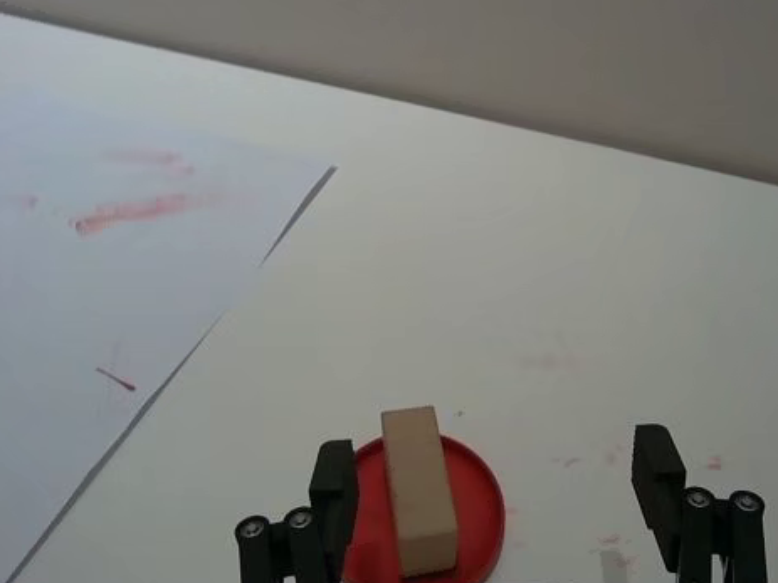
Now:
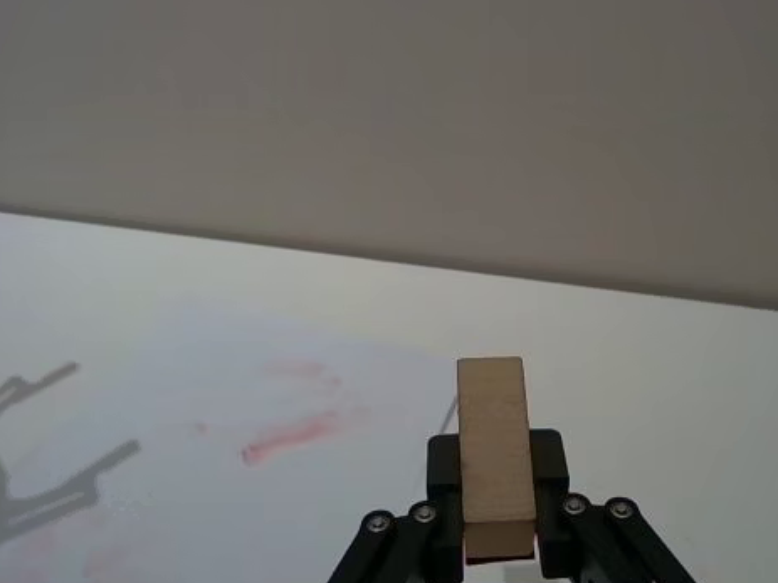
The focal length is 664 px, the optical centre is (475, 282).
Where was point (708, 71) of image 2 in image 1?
out of view
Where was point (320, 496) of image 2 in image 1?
[159, 271]
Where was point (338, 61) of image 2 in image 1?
out of view
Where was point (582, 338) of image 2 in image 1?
[468, 160]
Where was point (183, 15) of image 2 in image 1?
out of view
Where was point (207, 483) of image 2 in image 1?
[30, 248]
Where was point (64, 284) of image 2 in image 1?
out of view
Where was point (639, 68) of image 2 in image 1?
out of view
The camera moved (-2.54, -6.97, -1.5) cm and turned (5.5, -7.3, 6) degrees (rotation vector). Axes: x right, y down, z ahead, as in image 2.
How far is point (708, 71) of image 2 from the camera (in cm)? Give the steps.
Same point in image 1: out of view, so can't triangulate
Depth ≈ 32.5 cm
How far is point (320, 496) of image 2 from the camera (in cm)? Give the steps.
Same point in image 1: (159, 271)
Lens distortion: small
Without the rotation = (159, 271) rotated by (-5.5, 7.3, -6) degrees = (260, 361)
Disparity in y = 361 − 496 = -135 px
Pixels from centre = 361 − 282 = 79 px
Depth = (focal length × move down − pixels from centre × move ahead) / disparity = (664 × (-6.97) − 79 × (-1.5)) / (-135) = (-4628.08 − (-118.5)) / (-135) = -4509.58 / (-135) = 33.4 cm
